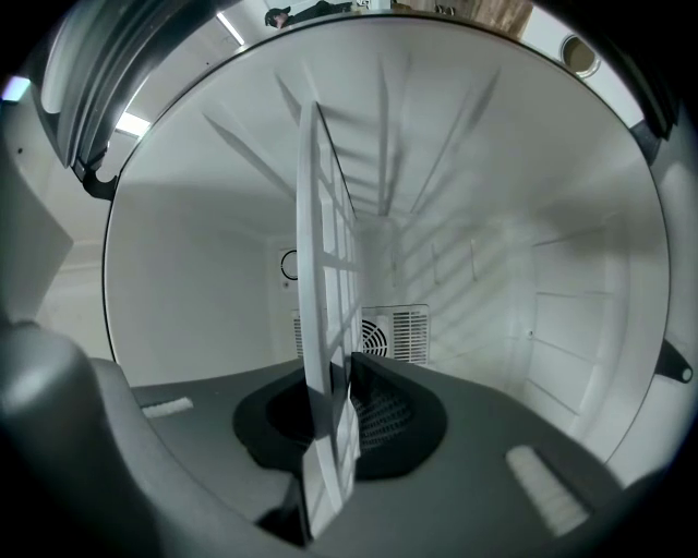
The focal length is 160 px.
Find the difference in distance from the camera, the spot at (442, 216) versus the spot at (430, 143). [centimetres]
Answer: ~12.0 cm
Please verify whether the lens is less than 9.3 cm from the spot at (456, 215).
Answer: Nope
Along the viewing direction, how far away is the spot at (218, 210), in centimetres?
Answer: ~15.3 cm
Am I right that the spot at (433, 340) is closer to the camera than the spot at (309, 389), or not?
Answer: Nope
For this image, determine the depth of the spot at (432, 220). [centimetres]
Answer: ~21.0 cm
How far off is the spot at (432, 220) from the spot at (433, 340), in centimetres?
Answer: ~17.0 cm
